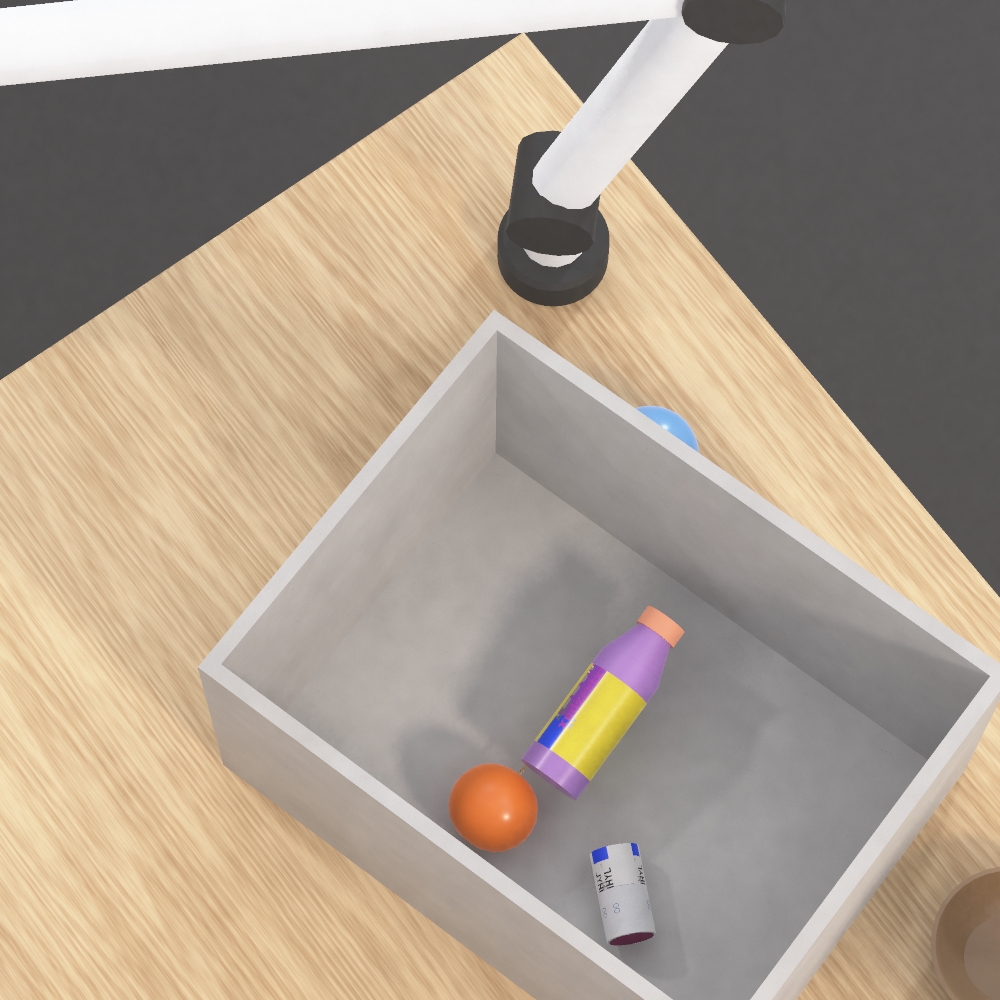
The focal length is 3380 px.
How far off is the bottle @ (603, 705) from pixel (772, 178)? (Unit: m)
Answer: 1.3
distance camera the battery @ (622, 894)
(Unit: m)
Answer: 2.2
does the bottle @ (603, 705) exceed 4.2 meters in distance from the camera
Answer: No.
